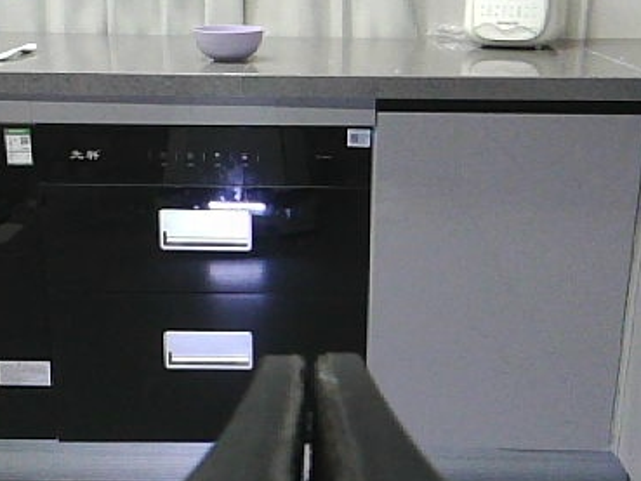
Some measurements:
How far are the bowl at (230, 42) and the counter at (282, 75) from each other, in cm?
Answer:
Around 16 cm.
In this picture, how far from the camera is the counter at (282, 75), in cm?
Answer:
Around 143 cm.
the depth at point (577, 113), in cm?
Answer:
Around 145 cm.
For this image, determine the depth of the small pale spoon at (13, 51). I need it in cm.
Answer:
Around 163 cm.
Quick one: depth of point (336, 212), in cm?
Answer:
Around 153 cm.
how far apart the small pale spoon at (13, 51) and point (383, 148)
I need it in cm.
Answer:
Around 73 cm.
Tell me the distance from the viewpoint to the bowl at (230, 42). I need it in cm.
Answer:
Around 153 cm.
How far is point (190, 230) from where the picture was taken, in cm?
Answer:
Around 154 cm.
